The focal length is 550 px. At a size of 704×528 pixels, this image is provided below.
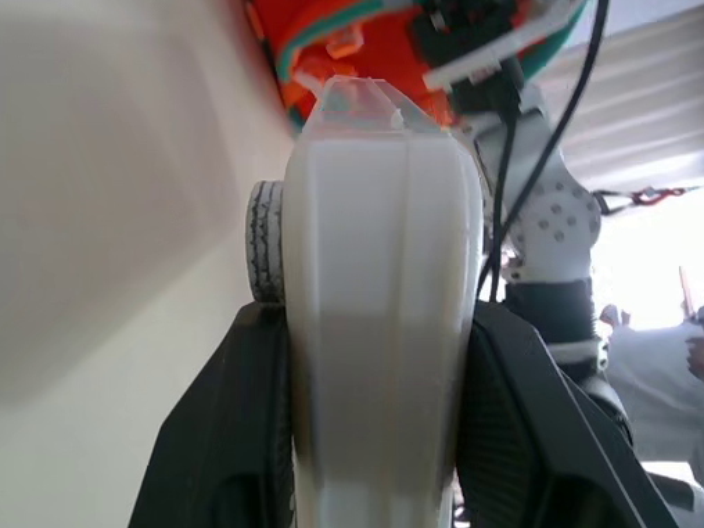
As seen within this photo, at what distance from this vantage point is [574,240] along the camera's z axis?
0.325 meters

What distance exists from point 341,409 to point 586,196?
287mm

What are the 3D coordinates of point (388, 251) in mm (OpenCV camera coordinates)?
(5, -2, 71)

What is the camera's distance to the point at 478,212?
72 millimetres

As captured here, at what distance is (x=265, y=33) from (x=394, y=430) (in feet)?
1.122

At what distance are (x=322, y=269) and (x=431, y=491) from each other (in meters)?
0.039

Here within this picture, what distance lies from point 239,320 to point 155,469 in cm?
2.4

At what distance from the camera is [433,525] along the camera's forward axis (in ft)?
0.284

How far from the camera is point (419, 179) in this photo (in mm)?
70

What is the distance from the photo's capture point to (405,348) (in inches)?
2.88

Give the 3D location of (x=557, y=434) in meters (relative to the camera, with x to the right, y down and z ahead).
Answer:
(0.023, 0.019, 0.062)

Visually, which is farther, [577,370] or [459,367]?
[577,370]

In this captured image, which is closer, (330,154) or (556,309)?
(330,154)

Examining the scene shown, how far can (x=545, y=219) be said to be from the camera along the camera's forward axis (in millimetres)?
326

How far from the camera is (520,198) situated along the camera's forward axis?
321 mm

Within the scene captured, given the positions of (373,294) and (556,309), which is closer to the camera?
(373,294)

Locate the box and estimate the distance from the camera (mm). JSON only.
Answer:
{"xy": [380, 351], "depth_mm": 73}

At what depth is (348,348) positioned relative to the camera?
7.3cm
